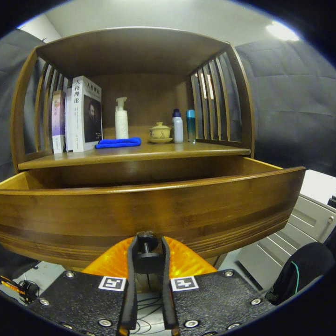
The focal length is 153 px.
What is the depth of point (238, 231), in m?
0.164
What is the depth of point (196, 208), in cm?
14.4
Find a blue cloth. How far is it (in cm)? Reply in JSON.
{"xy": [117, 142], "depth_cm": 45.8}
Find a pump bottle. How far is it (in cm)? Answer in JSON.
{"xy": [121, 119], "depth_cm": 47.9}
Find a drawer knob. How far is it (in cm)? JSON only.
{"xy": [146, 242], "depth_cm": 13.3}
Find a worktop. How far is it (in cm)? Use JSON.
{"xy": [135, 153], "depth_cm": 28.0}
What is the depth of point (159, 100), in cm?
57.7
